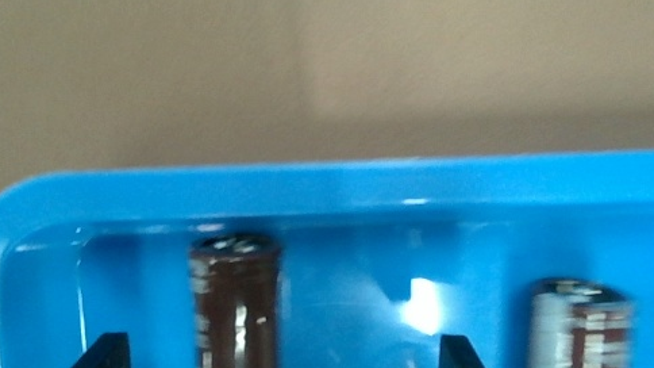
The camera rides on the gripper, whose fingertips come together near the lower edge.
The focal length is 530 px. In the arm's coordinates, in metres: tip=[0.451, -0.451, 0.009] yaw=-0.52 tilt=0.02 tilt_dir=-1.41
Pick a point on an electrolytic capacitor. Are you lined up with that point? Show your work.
Electrolytic capacitor: at (235, 338)
Going straight down, the gripper lands at: (284, 363)
Offset right in the image ≈ -0.012 m
Offset up in the image ≈ 0.016 m
Image right, in the arm's axes = (cos(yaw), sin(yaw)) = (cos(-0.52), sin(-0.52)) = (0.868, -0.497)
Image up, in the arm's axes = (-sin(yaw), cos(yaw)) = (0.497, 0.868)
Move = offset right * image right + offset up * image up = -0.012 * (0.868, -0.497) + 0.016 * (0.497, 0.868) = (-0.002, 0.020) m
New position = tip + move = (0.451, -0.451) + (-0.002, 0.020) = (0.449, -0.431) m
Length of the move = sqrt((-0.002)^2 + 0.020^2) = 0.02010 m
Lined up (within 0.02 m)? 0.02010 >= 0.02, so no
